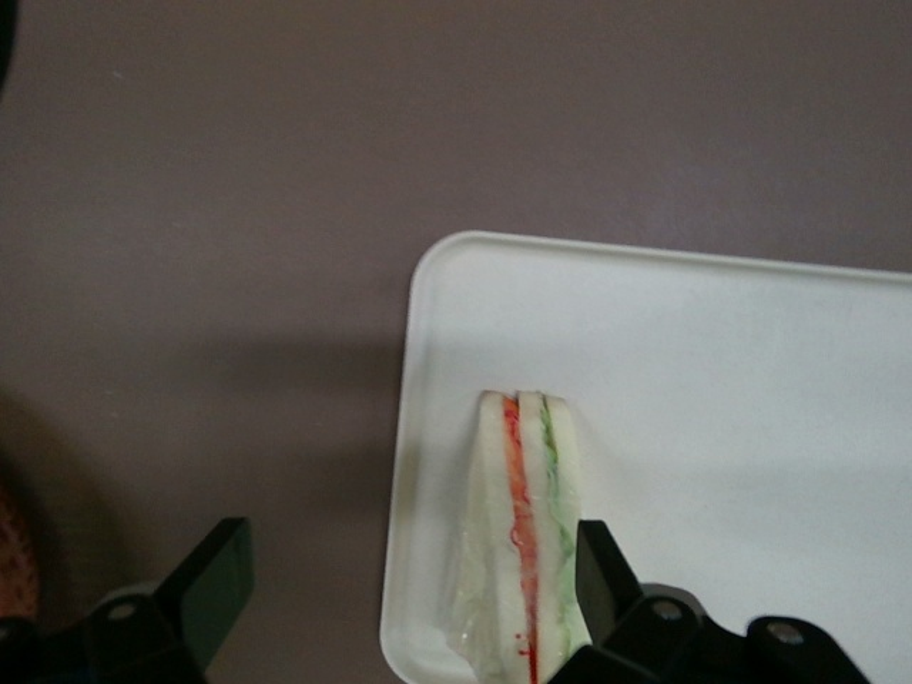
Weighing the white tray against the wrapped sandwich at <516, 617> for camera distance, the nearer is the wrapped sandwich.
